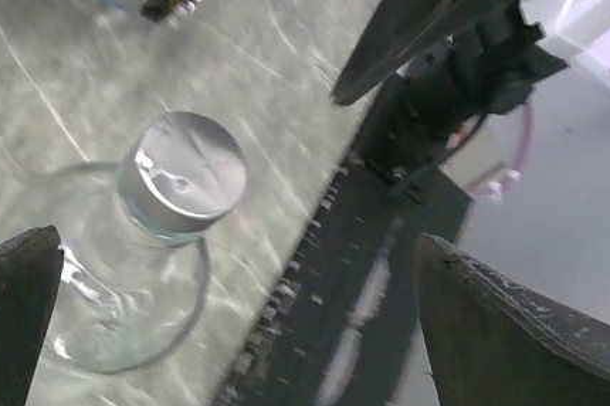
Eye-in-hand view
Would the silver cap at (180, 178) survive a crop that discards the left half of the image?
No.
If this photo were cut into a left photo and a right photo, which one, right or left, would the silver cap at (180, 178) mostly fit into?
Left.
